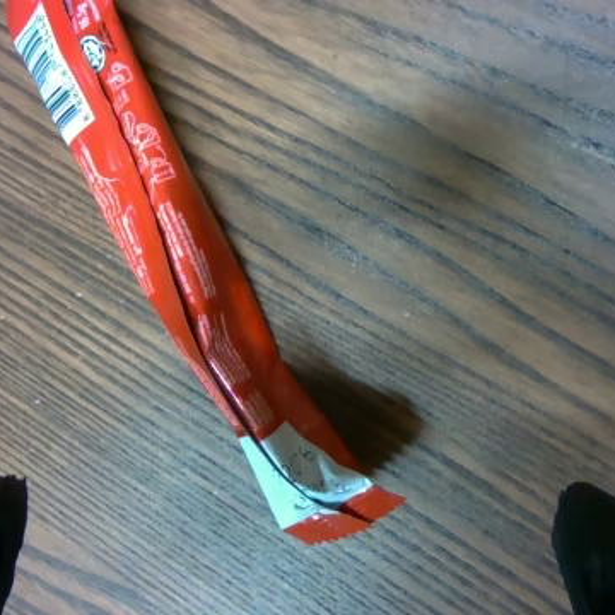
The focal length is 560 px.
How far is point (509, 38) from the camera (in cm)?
11.1
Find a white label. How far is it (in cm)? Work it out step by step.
Pixel: (306, 484)
Opposite edges: (286, 422), (329, 513)
Size in the image = √((329 − 286)² + (513 − 422)²) = 101 px
True size ≈ 2.2 cm
Distance = focal length × true size / size in the image = 560 × 2.2 / 101 = 12.2 cm
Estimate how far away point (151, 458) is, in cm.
15.6
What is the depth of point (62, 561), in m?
0.174
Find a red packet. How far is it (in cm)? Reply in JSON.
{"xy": [70, 41], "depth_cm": 12.7}
